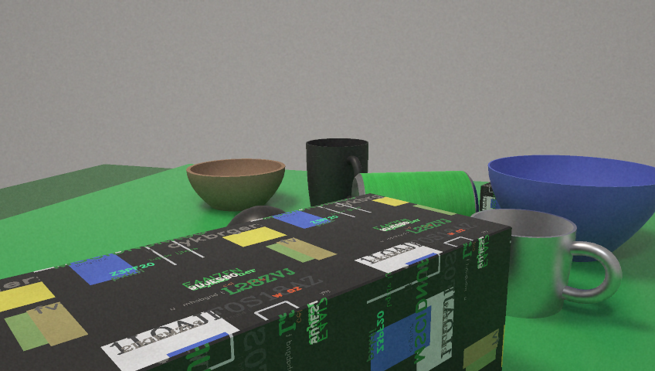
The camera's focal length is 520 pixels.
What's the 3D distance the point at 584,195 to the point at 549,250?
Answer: 0.094 m
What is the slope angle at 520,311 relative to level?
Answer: 84 degrees
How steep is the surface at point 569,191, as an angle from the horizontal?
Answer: 82 degrees
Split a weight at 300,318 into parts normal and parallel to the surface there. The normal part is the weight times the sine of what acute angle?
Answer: 0 degrees
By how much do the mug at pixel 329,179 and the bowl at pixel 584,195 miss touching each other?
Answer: 0.138 m
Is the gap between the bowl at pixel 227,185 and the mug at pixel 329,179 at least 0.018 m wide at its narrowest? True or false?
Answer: true
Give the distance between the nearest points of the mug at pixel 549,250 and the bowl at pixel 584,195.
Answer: 0.027 m
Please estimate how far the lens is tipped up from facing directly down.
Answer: 77 degrees
